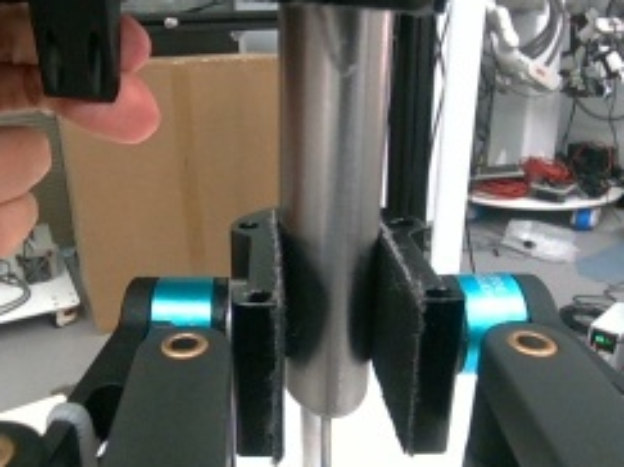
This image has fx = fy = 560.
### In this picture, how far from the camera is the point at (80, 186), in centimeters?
The depth is 165.8 cm.

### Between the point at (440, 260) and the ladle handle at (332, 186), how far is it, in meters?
About 0.278 m.

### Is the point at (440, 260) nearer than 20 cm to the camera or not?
Nope

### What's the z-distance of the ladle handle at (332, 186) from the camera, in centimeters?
The depth is 9.2 cm.

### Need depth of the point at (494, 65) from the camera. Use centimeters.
About 274.0 cm from the camera.

